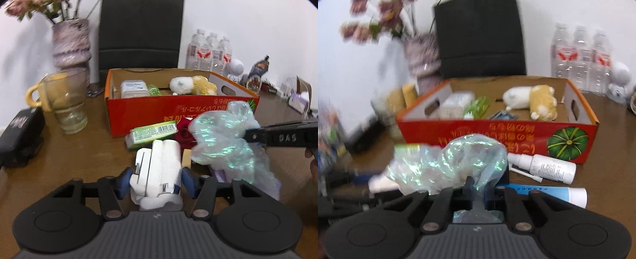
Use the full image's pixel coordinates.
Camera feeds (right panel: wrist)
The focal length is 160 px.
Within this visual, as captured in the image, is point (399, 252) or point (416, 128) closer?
point (399, 252)

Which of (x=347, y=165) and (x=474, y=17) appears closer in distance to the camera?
(x=347, y=165)

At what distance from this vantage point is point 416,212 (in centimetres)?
6.5

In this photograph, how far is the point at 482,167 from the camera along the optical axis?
132 mm

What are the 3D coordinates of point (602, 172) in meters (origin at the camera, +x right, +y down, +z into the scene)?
(0.188, 0.059, 0.174)

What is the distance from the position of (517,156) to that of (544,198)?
5.31 inches

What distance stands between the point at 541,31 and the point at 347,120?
1616 mm

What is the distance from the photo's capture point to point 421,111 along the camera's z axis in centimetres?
33.0

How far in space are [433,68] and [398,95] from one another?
0.21 meters

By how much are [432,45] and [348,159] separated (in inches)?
17.19

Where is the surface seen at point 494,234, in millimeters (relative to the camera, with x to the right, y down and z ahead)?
(7, 38, 49)

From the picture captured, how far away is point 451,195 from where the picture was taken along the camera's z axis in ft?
0.27

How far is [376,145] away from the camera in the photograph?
341 millimetres

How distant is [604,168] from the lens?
179 mm

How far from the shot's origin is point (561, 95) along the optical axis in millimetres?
356

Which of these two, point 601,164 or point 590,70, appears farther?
point 590,70

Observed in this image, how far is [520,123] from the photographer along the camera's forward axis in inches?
7.58
